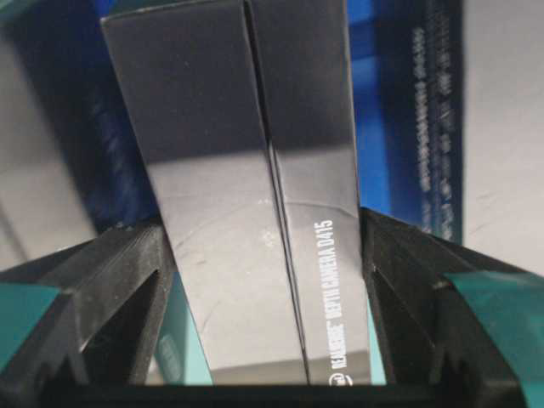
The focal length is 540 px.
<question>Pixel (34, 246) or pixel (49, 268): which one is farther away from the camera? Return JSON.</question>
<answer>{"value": "pixel (34, 246)"}</answer>
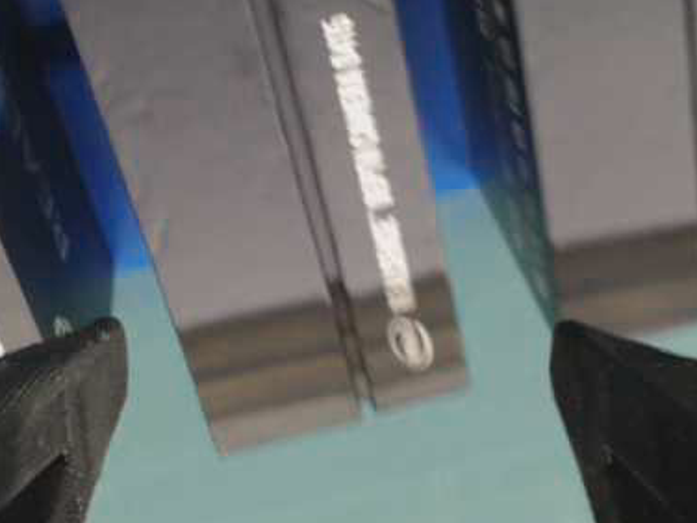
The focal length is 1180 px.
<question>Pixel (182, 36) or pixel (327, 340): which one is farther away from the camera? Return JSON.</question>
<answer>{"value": "pixel (327, 340)"}</answer>
